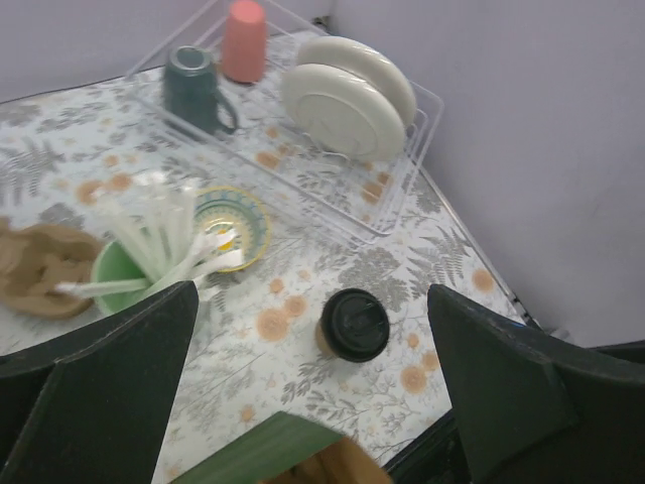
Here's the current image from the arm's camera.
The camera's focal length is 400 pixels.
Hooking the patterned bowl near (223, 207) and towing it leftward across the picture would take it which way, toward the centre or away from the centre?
Away from the centre.
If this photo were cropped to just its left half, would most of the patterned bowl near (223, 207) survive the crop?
Yes.
